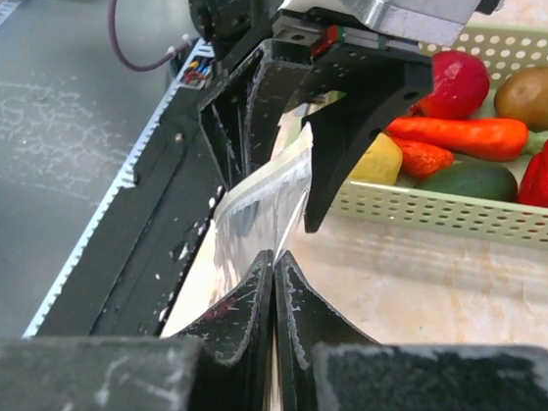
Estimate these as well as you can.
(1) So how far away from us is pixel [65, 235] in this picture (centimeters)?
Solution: About 46.8 centimeters
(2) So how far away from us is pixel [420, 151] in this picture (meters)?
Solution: About 0.411 meters
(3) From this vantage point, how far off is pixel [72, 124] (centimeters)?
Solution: About 54.6 centimeters
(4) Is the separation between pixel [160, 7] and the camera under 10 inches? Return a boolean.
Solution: False
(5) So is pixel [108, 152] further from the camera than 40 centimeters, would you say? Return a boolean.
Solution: True
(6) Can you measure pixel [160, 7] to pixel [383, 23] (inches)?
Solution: About 23.3 inches
